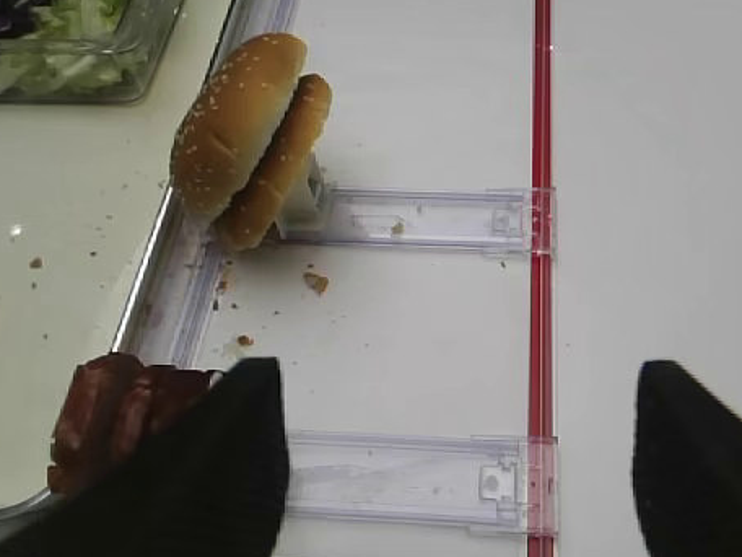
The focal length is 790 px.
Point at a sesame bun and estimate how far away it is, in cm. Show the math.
Position in the image: (226, 129)
Endpoints: (183, 205), (285, 34)
Apparent size = √((285 − 183)² + (205 − 34)²) = 199 px
Physical size ≈ 8.5 cm
Distance from the camera = focal length × physical size / apparent size = 790 × 8.5 / 199 = 33.7 cm
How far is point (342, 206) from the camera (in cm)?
41.2
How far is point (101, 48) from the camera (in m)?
0.434
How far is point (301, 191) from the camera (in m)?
0.375
